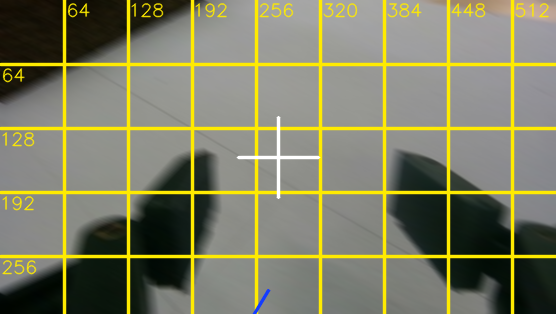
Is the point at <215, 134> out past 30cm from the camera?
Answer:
no
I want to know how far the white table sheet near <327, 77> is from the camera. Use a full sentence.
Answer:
In this image, the depth of the white table sheet near <327, 77> is roughly 26cm.
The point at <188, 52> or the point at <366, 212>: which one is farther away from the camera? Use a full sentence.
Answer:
When the point at <188, 52> and the point at <366, 212> are compared by camera distance, the farther is the point at <188, 52>.
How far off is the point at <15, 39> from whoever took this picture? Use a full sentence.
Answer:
Seen from the camera, the point at <15, 39> lies at a depth of 26cm.
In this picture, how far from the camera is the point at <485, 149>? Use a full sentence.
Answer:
The camera is separated from the point at <485, 149> by 19cm.
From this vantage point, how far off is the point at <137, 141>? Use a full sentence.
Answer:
From the viewpoint of this photo, the point at <137, 141> is 22cm away.
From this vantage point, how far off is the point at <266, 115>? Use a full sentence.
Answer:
Judging by eye, the point at <266, 115> is 23cm from the camera.
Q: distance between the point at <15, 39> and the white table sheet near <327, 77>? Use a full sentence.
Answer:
The vector from the point at <15, 39> to the white table sheet near <327, 77> has a length of 29cm.
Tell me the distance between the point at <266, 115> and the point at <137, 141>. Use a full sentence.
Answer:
Measured point to point, the point at <266, 115> and the point at <137, 141> are 10cm apart.
